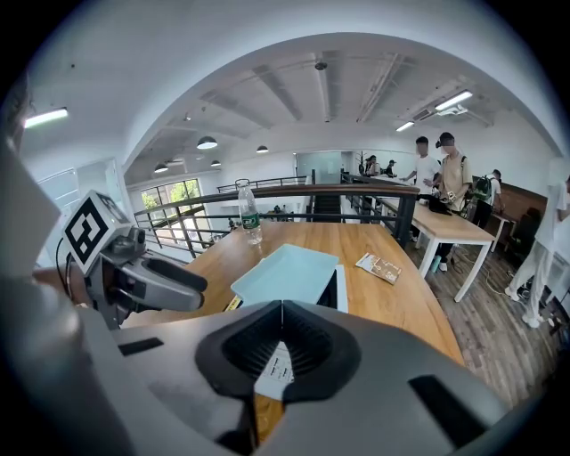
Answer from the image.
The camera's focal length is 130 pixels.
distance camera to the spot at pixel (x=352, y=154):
512.8 cm.
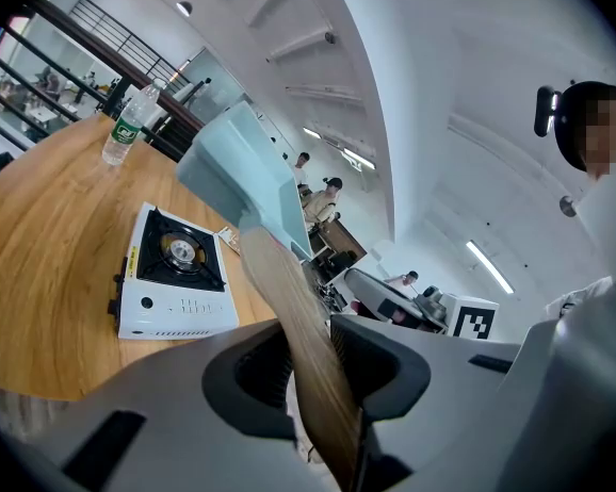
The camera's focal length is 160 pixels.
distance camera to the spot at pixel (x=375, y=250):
410.2 cm.
